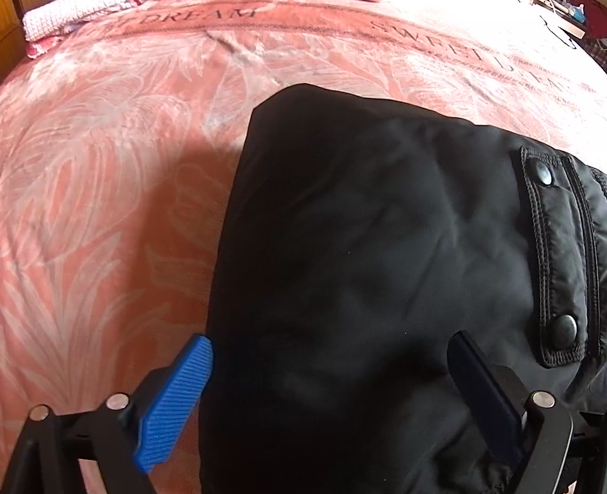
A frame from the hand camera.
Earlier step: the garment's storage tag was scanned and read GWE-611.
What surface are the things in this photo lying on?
A bed with a patterned sheet
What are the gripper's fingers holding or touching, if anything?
Possibly touching a black garment
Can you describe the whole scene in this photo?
A black, shiny fabric item with a snap-buttoned strip on its right side lies on a bed covered by a pinkish-orange sheet with a leafy pattern and printed words. Two gripper fingers reach in from the bottom, and a pink and white cloth sits in the top left corner.
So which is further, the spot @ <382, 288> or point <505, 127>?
point <505, 127>
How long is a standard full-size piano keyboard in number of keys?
88 keys
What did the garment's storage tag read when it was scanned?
The storage tag read GWE-611.
